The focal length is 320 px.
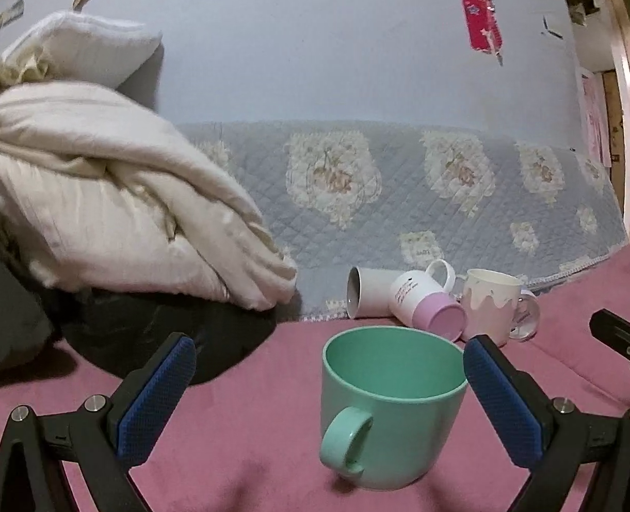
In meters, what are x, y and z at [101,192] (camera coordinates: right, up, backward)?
(-0.222, 0.063, -0.270)

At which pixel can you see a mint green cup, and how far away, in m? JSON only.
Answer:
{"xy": [393, 410], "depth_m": 0.138}

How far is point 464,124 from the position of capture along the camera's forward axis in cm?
71.8

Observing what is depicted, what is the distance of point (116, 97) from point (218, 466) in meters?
0.46

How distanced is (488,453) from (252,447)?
0.599ft

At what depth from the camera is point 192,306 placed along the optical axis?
12.31 inches

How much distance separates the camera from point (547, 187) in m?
0.67

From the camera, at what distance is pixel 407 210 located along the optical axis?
2.048 ft

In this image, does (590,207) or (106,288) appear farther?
(590,207)

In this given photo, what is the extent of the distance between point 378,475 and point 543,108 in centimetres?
107.5

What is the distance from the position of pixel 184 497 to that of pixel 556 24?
1488 mm

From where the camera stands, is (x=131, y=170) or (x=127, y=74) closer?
(x=131, y=170)

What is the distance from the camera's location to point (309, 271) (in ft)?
1.90

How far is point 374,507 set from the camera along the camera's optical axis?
0.484 feet

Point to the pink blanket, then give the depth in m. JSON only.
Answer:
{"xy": [252, 493], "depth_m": 0.159}

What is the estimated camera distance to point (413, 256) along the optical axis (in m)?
0.61

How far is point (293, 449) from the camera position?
204 mm

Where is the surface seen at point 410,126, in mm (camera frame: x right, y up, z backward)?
(211, 285, -639)

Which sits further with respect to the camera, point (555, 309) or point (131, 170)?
point (555, 309)
